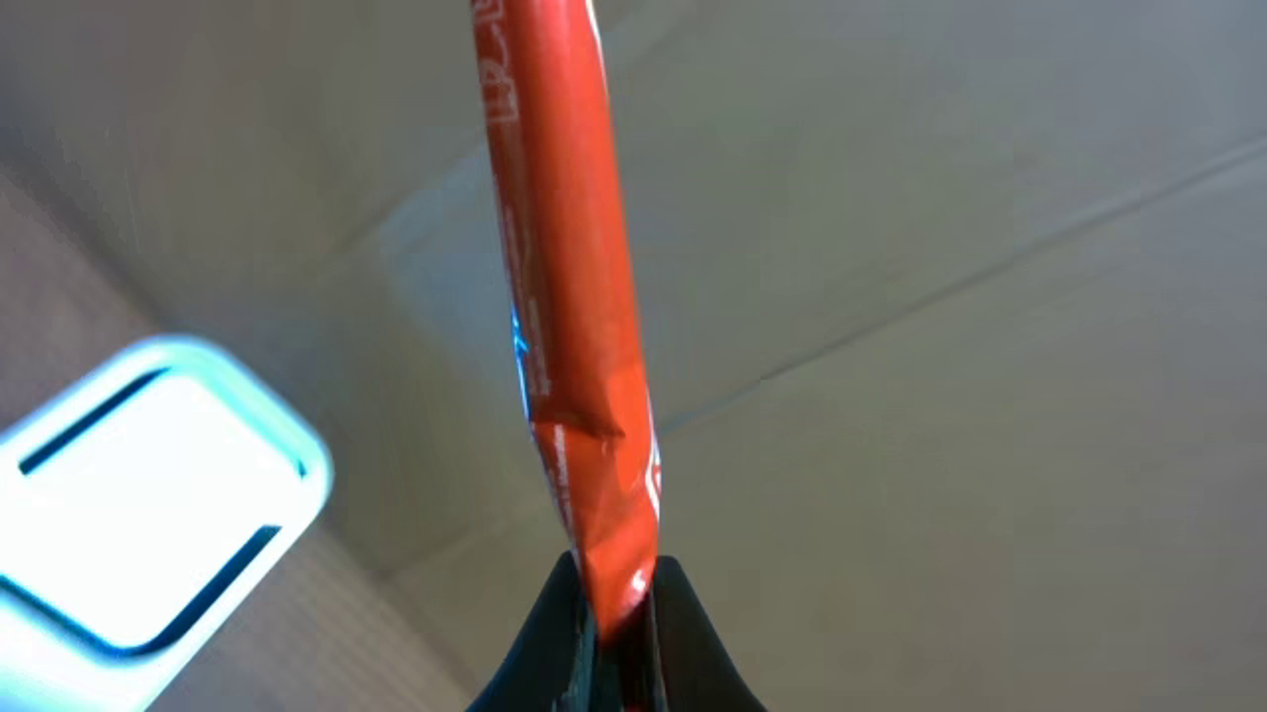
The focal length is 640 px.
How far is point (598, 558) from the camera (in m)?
0.07
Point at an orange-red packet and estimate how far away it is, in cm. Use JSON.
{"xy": [547, 115], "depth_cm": 6.4}
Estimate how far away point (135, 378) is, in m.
0.22
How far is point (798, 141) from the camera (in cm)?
22.4
